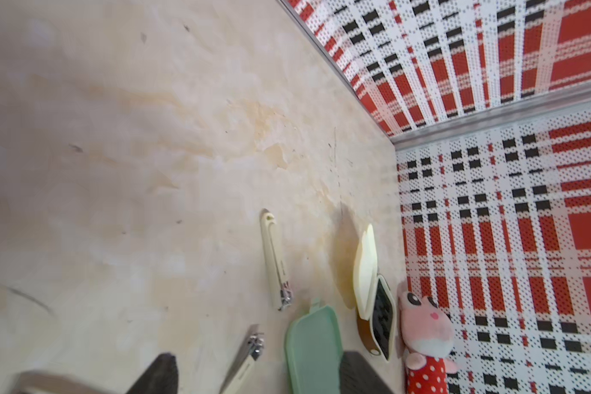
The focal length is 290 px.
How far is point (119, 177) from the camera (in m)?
0.179
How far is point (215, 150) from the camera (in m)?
0.247
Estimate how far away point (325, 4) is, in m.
0.452
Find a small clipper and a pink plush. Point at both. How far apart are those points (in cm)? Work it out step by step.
Small clipper: pixel (272, 238), depth ~ 28.3 cm
Pink plush: pixel (423, 322), depth ~ 54.9 cm
Gap across the image ~ 35.1 cm
Depth gap = 54.9 - 28.3 = 26.6 cm
Total distance = sqrt(gap across the image**2 + depth gap**2) = sqrt(35.1**2 + 26.6**2) = 44.0 cm
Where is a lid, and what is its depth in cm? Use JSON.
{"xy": [312, 338], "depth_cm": 32.3}
